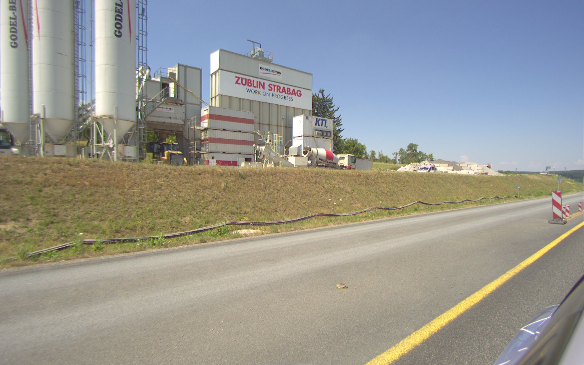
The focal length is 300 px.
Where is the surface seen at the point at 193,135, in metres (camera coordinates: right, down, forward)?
(-10.54, -4.71, 33.76)

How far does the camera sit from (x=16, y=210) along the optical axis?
841 centimetres

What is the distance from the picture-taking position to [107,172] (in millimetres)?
11371

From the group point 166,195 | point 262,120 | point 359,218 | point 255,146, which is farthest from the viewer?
point 262,120

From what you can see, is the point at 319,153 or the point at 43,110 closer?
the point at 43,110

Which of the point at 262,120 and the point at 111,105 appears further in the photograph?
the point at 262,120

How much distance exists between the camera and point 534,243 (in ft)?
23.9

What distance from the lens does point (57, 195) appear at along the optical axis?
943 centimetres

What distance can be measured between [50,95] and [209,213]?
2068cm

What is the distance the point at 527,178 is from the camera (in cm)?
5197

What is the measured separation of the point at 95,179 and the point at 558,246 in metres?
13.7

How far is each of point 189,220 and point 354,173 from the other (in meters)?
13.4

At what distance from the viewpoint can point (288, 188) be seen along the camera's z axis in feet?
51.9

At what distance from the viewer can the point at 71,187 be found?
9.95 meters

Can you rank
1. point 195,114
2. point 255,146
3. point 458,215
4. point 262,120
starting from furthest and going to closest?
point 262,120
point 195,114
point 255,146
point 458,215

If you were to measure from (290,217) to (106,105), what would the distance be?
776 inches

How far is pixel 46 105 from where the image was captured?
23.2m

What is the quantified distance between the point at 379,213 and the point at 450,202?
11565 mm

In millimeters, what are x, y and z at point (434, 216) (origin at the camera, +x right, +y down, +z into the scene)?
(6232, 1543, 12854)

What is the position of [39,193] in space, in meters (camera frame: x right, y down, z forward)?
(-7.60, 0.43, 9.22)

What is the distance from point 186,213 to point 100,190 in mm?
2943

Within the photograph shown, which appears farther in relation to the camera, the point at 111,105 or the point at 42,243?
the point at 111,105

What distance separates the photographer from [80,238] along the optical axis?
322 inches
